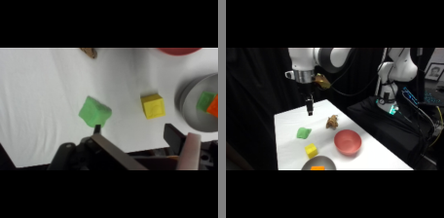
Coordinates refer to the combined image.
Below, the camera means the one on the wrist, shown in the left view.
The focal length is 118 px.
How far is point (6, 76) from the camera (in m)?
0.386
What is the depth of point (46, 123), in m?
0.443
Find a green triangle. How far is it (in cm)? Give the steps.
Location: (94, 112)
Edge pixels: (83, 107), (105, 120)
Size in pixels = sqrt((105 - 83)^2 + (120 - 107)^2) = 26 px
Physical size: about 8.8 cm
Depth = focal length * physical size / size in pixels = 118 * 8.8 / 26 = 39.9 cm
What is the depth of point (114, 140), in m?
0.456
